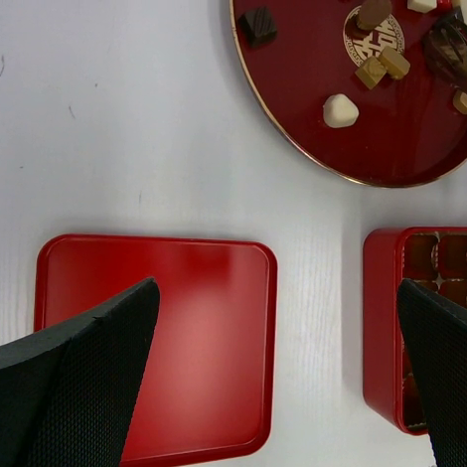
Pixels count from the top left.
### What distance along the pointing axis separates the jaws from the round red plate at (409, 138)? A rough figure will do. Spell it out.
Two hundred fifty-one millimetres

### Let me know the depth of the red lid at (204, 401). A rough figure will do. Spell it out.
Three hundred thirty millimetres

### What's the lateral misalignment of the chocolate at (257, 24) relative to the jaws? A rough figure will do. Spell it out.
Eighteen millimetres to the left

